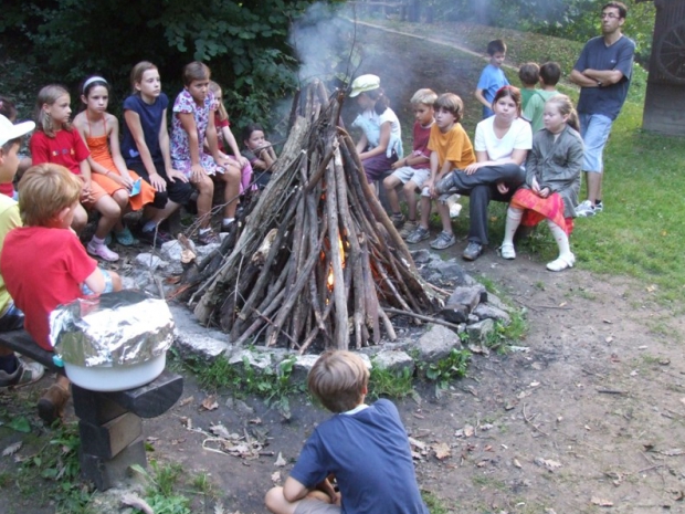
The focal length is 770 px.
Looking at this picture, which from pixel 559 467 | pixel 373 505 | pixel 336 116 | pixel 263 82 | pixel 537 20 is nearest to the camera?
pixel 373 505

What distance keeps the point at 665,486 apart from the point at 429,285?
6.94 ft

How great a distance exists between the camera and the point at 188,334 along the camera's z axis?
4.78 meters

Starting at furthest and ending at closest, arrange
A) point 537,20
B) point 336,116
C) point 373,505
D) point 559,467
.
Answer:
point 537,20, point 336,116, point 559,467, point 373,505

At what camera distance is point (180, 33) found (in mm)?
7515

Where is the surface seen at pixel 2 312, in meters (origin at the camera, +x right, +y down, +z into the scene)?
(-1.82, 0.30, 4.03)

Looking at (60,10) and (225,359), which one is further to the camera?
(60,10)

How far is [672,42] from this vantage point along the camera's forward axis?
10338mm

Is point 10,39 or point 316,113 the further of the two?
point 10,39

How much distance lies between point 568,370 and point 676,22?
23.6 feet

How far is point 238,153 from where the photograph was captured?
7.39 metres

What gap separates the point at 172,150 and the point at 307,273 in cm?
288

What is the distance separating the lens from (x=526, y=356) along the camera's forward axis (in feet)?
16.4

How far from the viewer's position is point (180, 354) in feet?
15.4

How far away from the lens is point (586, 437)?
423 cm

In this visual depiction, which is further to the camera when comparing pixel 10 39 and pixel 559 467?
pixel 10 39

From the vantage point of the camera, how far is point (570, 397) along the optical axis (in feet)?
15.1

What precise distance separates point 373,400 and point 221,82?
16.5ft

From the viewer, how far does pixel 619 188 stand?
8.44 meters

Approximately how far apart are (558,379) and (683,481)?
3.41ft

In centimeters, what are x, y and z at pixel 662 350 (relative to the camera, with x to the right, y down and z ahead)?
(210, 62, 513)

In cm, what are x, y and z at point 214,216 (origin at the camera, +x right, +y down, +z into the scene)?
(-123, -39, 733)

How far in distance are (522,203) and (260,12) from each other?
3.62m
